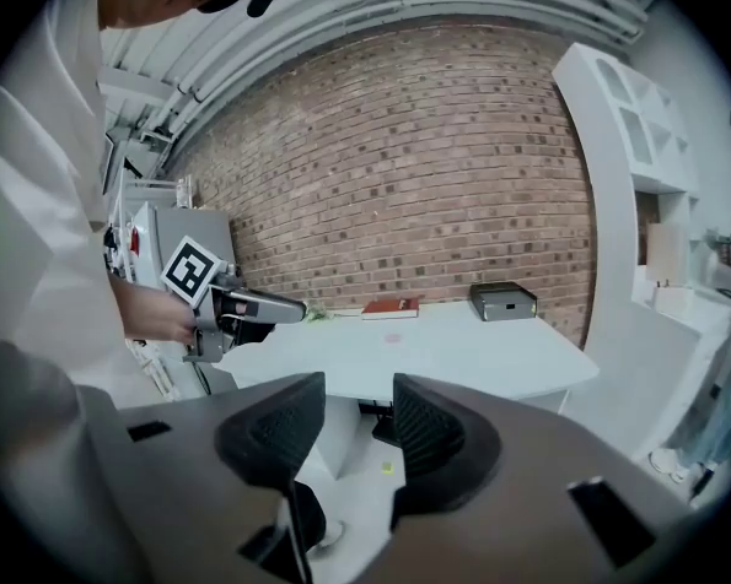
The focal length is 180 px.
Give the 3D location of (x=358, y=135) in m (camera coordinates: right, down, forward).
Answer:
(-0.035, -0.795, 0.771)

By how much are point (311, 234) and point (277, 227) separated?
25.6 cm

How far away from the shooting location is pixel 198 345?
19.8cm

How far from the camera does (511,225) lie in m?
0.702

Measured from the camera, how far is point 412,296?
924 mm

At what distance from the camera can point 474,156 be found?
66.3 centimetres

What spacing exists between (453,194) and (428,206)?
0.437 ft

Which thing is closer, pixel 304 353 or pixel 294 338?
pixel 304 353

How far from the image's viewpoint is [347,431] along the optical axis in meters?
0.897

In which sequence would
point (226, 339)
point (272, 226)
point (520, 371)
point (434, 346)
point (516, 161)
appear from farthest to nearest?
point (272, 226) > point (516, 161) > point (434, 346) > point (520, 371) > point (226, 339)

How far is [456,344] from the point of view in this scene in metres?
0.518

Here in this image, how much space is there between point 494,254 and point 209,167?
2101 mm

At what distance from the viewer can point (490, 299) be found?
2.033 ft

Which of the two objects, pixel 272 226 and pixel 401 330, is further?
pixel 272 226

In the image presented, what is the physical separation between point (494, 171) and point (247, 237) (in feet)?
4.887

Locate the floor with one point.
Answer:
(364,491)

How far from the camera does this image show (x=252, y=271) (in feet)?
3.865

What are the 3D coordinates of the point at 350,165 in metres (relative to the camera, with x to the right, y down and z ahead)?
(-0.073, -0.644, 0.825)
